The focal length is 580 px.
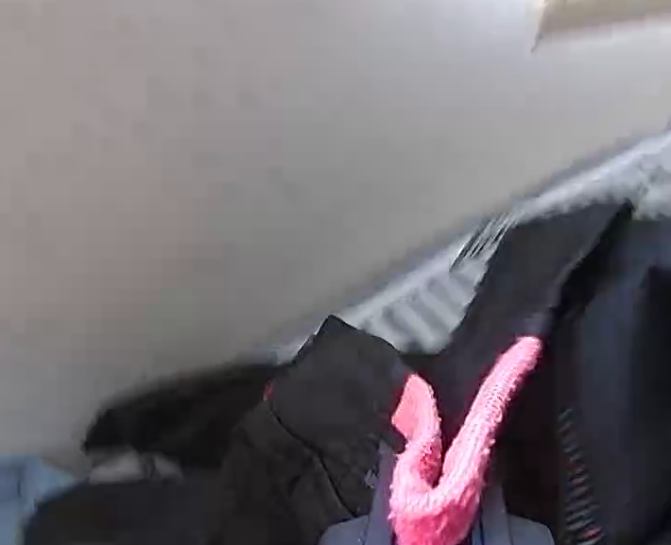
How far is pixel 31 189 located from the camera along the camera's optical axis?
26.0cm

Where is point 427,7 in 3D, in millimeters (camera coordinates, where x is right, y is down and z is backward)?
(49, -158, -319)

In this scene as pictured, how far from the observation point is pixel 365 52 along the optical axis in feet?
1.051

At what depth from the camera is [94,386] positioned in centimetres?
35.5

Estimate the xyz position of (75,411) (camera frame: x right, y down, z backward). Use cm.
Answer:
(-17.6, 8.7, -35.6)

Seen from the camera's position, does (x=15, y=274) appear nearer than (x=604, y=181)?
Yes

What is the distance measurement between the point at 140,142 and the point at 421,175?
8.00 inches

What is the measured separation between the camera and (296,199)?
36.3 cm

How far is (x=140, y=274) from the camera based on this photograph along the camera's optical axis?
0.329 meters

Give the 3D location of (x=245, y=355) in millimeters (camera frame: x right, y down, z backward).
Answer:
(-66, 59, -419)

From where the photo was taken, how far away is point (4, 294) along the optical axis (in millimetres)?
282

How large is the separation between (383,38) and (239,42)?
88mm

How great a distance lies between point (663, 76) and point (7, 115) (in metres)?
0.579

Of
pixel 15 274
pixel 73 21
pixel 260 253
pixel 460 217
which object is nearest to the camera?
pixel 73 21

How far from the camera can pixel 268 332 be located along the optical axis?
16.53 inches

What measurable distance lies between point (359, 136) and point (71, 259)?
185mm

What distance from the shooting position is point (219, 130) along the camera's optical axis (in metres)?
0.305

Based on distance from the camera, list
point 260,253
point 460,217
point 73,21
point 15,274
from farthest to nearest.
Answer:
1. point 460,217
2. point 260,253
3. point 15,274
4. point 73,21

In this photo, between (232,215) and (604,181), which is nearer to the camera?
(232,215)

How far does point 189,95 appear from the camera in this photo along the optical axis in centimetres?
28.2

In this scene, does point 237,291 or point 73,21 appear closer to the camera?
point 73,21

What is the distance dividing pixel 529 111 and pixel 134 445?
0.371 m

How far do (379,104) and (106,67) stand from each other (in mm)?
167
